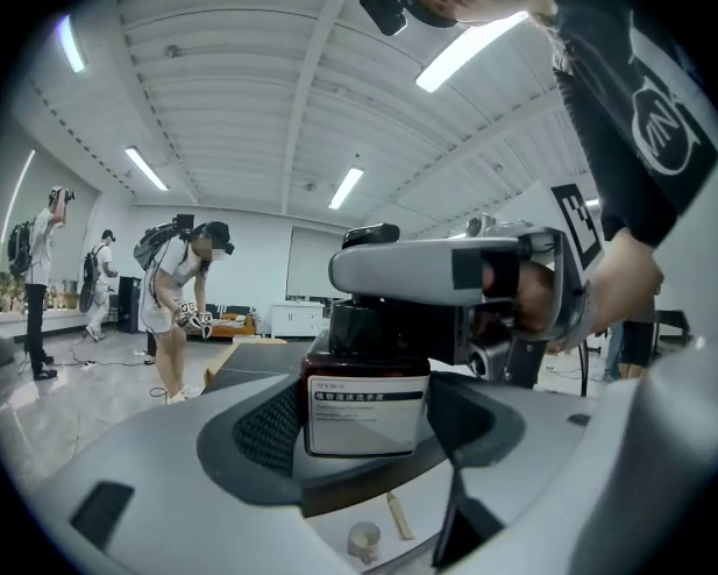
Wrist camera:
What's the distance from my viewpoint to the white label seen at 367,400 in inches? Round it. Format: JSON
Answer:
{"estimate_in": 3}
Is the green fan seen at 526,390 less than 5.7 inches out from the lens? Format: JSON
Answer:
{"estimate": null}
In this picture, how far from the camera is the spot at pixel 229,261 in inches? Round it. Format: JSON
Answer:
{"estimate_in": 126}
